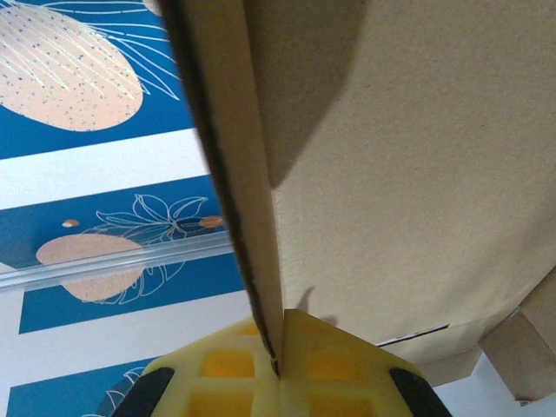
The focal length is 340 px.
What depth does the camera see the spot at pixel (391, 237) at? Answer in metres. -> around 0.123m
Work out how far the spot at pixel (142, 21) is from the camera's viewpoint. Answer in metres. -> around 0.354m
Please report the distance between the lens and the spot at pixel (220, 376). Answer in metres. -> around 0.070m
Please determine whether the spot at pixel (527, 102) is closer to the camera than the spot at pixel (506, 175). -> yes
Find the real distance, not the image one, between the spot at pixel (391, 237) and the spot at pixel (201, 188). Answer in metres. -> around 0.562m
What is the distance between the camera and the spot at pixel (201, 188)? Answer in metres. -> around 0.652m
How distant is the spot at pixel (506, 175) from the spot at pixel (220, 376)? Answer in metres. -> around 0.108m
